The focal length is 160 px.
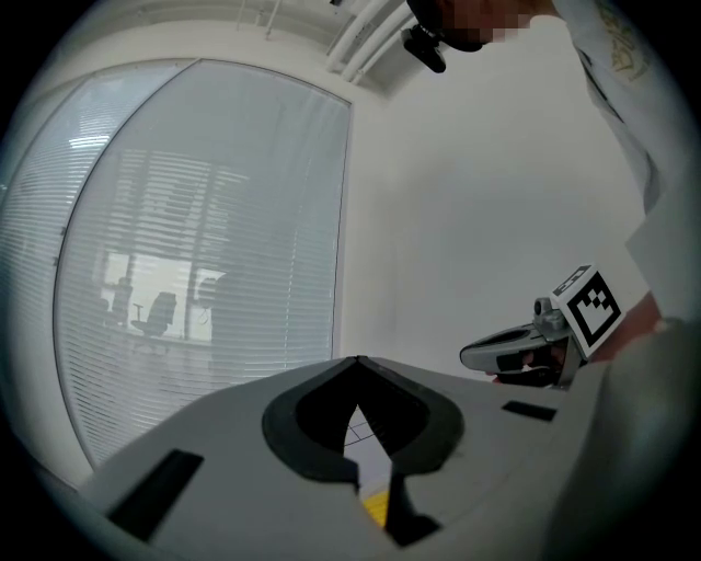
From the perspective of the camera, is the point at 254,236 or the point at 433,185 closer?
the point at 254,236

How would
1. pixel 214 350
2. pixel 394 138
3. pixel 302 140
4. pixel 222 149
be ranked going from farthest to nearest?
pixel 394 138 > pixel 302 140 > pixel 222 149 > pixel 214 350

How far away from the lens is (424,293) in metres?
0.597

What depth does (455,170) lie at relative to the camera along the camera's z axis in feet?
1.701

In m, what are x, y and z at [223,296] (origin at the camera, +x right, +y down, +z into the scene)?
(-0.369, 0.051, 0.403)

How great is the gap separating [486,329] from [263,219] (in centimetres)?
76.1

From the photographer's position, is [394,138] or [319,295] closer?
[319,295]

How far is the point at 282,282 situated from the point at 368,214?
18.10 inches

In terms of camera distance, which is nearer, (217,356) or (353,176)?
(217,356)

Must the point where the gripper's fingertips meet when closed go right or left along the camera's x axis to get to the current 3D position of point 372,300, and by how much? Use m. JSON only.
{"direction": "right", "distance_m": 0.072}

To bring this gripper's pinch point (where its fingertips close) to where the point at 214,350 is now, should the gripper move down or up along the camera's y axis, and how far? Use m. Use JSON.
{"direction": "down", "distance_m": 0.150}

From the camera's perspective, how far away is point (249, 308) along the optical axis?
438 millimetres

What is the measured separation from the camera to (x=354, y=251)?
632 mm

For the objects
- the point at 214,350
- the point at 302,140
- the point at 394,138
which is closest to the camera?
the point at 214,350

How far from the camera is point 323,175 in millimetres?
615

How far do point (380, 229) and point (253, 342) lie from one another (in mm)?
654

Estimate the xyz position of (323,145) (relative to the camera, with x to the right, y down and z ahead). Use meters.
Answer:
(-0.134, -0.615, 0.634)

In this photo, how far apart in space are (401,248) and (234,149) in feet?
2.581

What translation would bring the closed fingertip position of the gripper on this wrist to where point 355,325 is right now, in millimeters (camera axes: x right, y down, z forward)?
(2, 120, 481)

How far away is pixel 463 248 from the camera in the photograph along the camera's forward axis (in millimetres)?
484

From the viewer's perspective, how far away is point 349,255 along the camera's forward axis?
0.620 meters

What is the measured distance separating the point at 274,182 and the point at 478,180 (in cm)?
71.7

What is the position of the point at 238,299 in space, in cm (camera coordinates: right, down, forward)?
(-33.4, 6.1, 42.4)

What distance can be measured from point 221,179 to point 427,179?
2.626 feet

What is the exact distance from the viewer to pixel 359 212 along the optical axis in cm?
67.3

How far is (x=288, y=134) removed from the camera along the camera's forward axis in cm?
54.8

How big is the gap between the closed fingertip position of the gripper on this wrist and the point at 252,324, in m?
0.455
